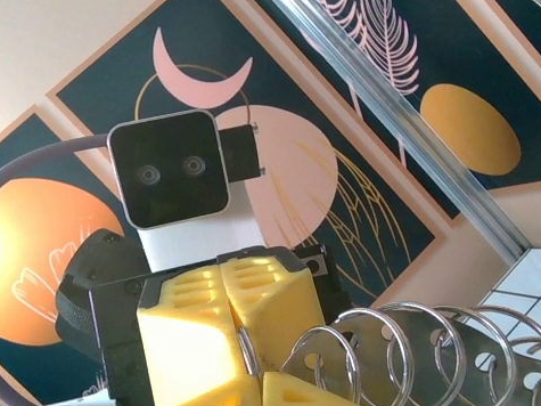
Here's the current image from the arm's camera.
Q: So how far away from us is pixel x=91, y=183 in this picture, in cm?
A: Its depth is about 70.6 centimeters.
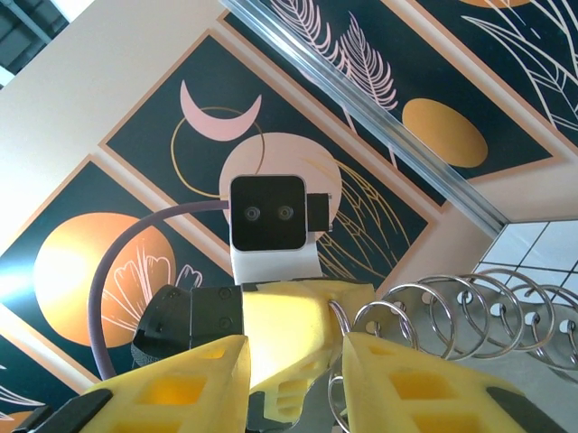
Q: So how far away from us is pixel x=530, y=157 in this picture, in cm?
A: Its depth is about 56.0 centimeters.
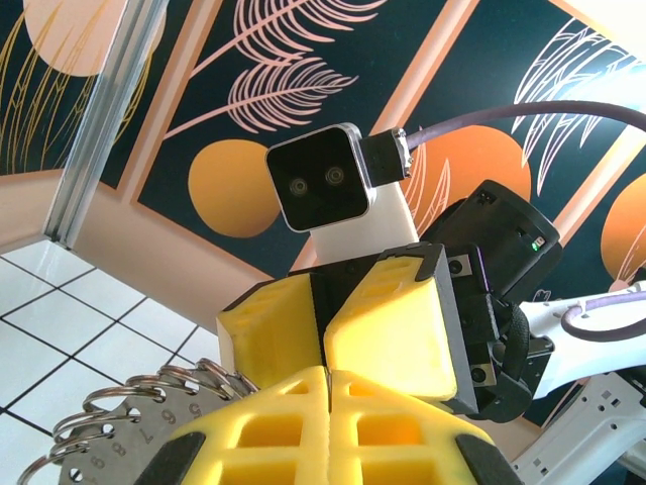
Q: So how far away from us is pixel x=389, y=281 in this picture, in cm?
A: Its depth is about 12.6 centimeters.
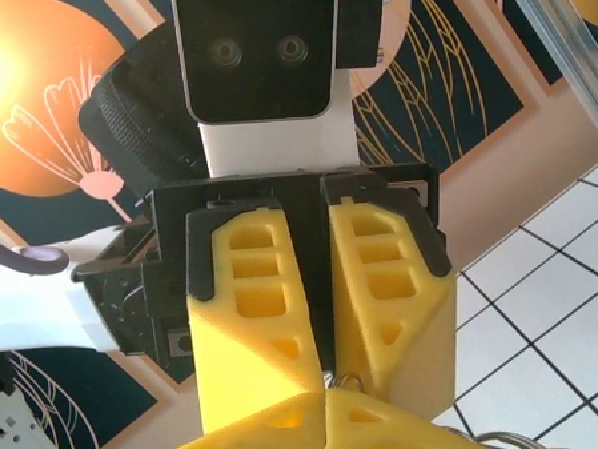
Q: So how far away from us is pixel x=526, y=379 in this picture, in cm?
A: Its depth is about 49.8 centimeters.
